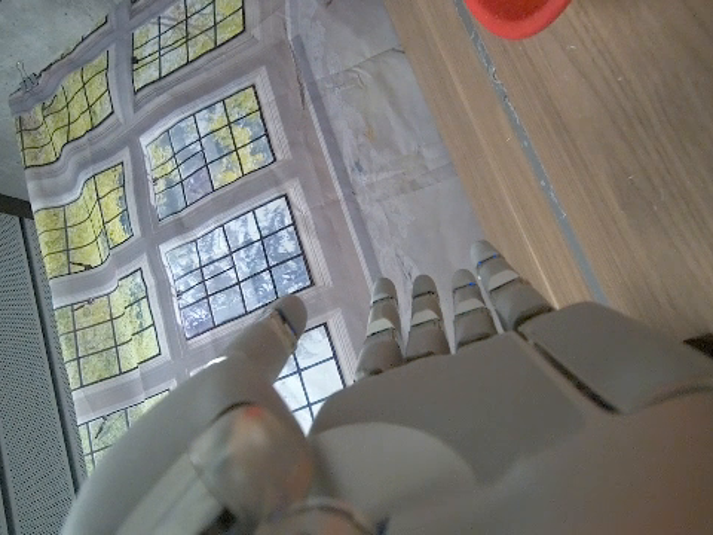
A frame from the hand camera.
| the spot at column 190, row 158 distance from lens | 67.8 centimetres |
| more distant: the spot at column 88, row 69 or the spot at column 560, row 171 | the spot at column 88, row 69 |
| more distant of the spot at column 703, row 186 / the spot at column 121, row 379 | the spot at column 121, row 379 |
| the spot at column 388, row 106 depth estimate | 61.0 centimetres |
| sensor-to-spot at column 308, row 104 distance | 63.6 centimetres |
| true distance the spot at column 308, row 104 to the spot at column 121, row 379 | 62.8 centimetres |
